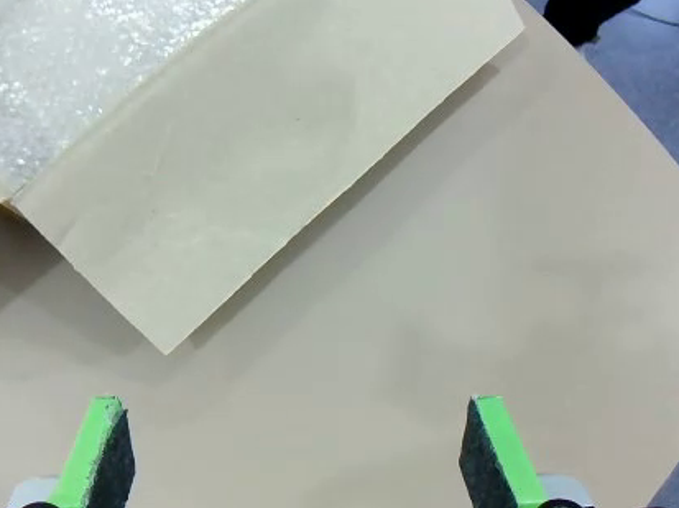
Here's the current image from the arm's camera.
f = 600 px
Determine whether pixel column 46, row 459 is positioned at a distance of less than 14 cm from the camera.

No.

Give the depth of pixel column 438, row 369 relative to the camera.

About 39.8 cm.

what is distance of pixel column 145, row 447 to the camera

About 36.5 cm.

